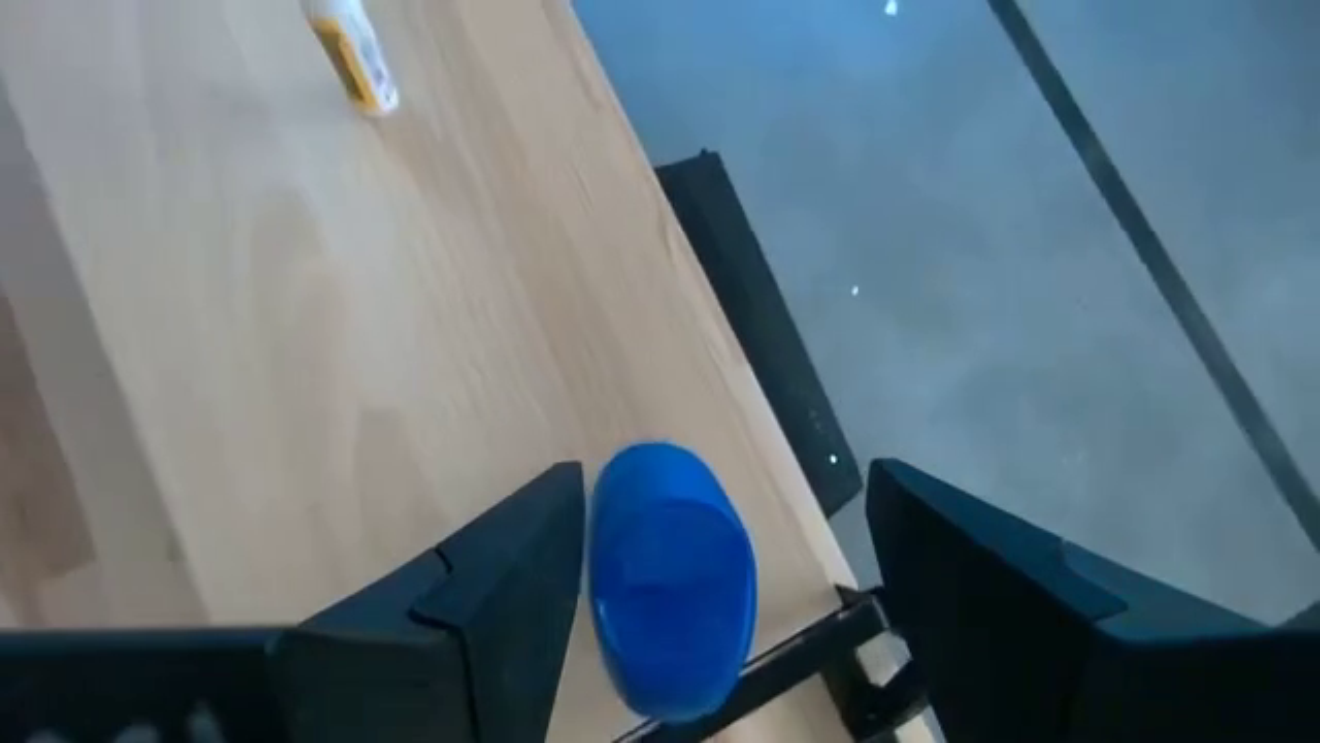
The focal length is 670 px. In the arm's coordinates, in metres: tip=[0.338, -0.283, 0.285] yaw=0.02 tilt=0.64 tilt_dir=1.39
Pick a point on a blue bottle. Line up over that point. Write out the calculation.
Blue bottle: pixel (671, 583)
Where the gripper would land: (686, 505)
Gap right in the image ≈ -0.003 m
Gap up in the image ≈ -0.017 m
Image right, in the arm's axes = (cos(yaw), sin(yaw)) = (cos(0.02), sin(0.02)) = (1.000, 0.020)
Image up, in the arm's axes = (-sin(yaw), cos(yaw)) = (-0.020, 1.000)
Move = gap right * image right + gap up * image up = -0.003 * (1.000, 0.020) + (-0.017) * (-0.020, 1.000) = (-0.003, -0.017) m
New position = tip + move = (0.338, -0.283) + (-0.003, -0.017) = (0.335, -0.300) m
Distance to move = sqrt((-0.003)^2 + (-0.017)^2) = 0.017 m
Lined up already (within 0.02 m)? 0.017 < 0.02, so yes
